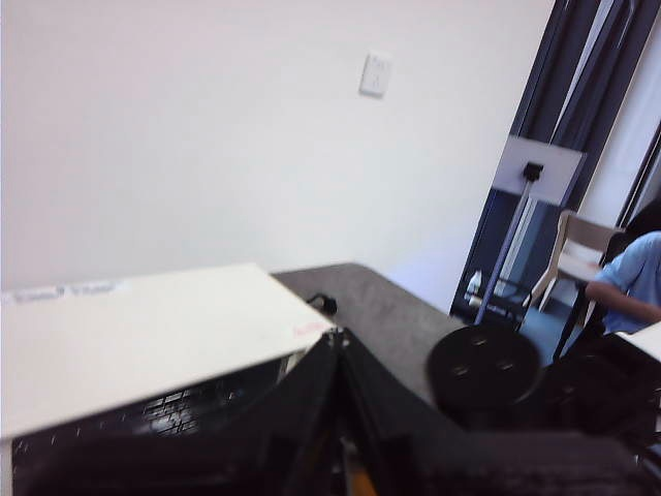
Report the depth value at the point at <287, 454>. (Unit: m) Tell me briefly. About 0.07m.
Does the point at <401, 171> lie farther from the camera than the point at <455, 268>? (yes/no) No
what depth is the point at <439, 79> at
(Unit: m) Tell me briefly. Roughly 1.26m from the viewpoint.
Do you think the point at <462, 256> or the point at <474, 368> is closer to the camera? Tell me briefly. the point at <474, 368>
